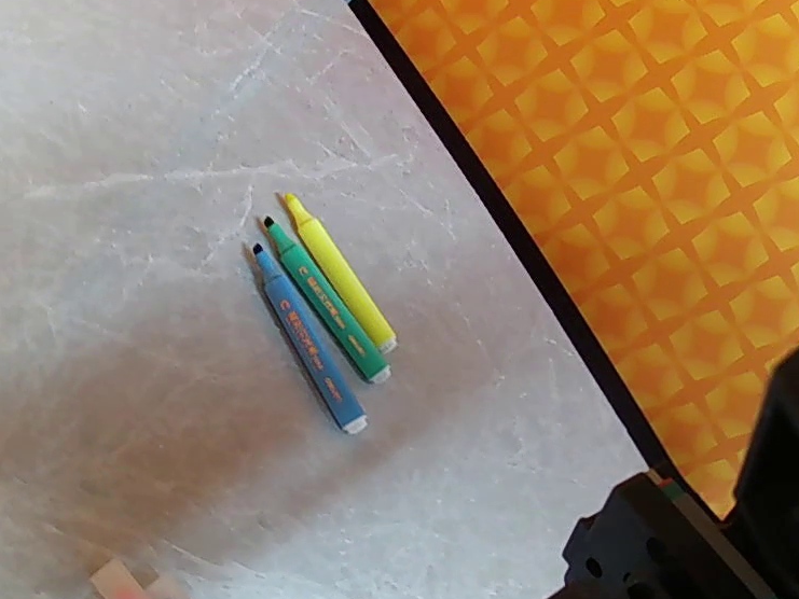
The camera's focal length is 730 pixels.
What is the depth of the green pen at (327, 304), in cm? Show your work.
Physical span ~ 12.3 cm
Endpoints: (265, 217), (382, 380)
Apparent span = sqrt((382 - 265)**2 + (380 - 217)**2) = 201 px
Distance = focal length * physical span / apparent span = 730 * 12.3 / 201 = 44.7 cm
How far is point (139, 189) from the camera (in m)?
0.35
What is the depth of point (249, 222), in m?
0.41
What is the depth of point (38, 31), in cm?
32.2
